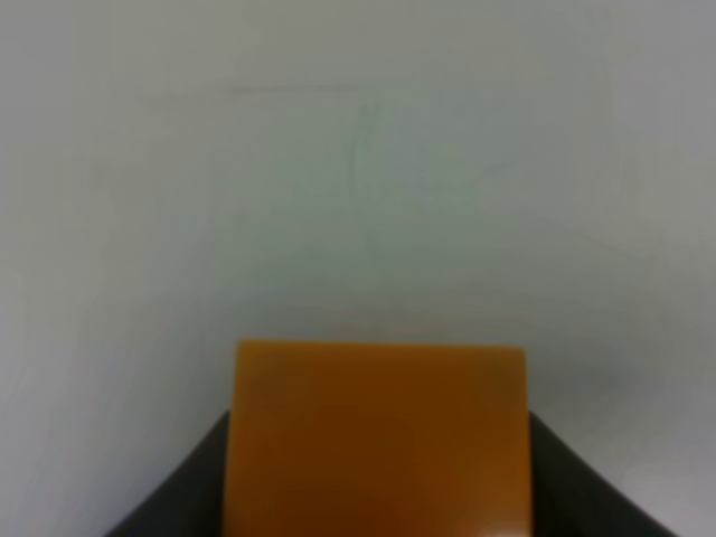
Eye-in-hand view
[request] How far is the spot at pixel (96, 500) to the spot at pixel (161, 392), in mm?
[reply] I get 23 millimetres.
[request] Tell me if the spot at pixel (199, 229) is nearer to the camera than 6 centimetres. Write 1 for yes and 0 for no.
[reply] 0
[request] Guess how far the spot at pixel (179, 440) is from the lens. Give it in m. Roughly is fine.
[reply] Maybe 0.13 metres.
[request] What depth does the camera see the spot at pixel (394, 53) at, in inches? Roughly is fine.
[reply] Looks like 6 inches.
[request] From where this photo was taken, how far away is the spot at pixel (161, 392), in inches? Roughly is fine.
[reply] Close to 5 inches.
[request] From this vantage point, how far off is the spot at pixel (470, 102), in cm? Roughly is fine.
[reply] The spot at pixel (470, 102) sits about 14 centimetres away.
